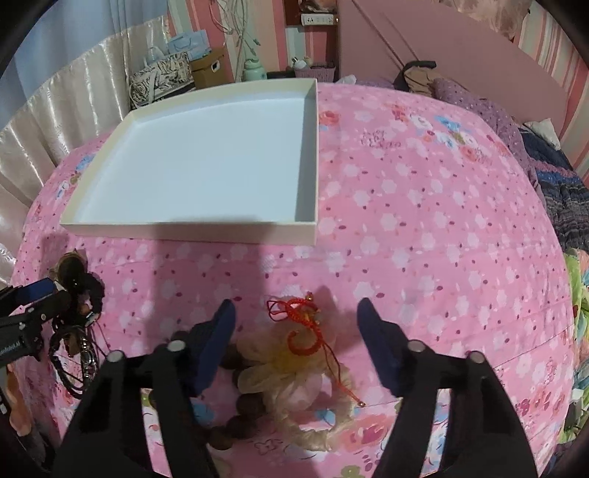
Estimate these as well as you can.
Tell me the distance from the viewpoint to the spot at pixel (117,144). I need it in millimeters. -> Around 269 millimeters
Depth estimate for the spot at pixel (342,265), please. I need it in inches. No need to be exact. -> Around 7 inches
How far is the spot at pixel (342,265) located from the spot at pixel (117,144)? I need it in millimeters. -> Around 395 millimeters
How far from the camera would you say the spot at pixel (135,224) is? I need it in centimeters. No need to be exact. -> Around 16 centimeters
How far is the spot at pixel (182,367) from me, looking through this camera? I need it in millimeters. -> Around 65 millimeters
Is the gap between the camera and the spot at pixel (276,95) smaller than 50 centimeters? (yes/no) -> Yes
